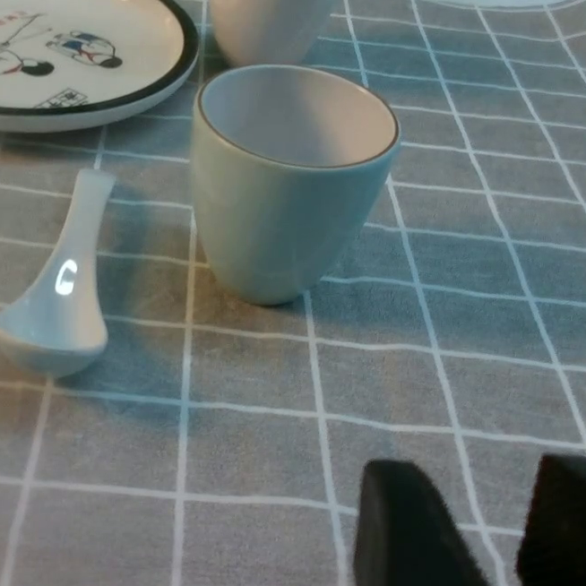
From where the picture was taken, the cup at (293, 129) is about 13 inches away.
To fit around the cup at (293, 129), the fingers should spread 3 inches.
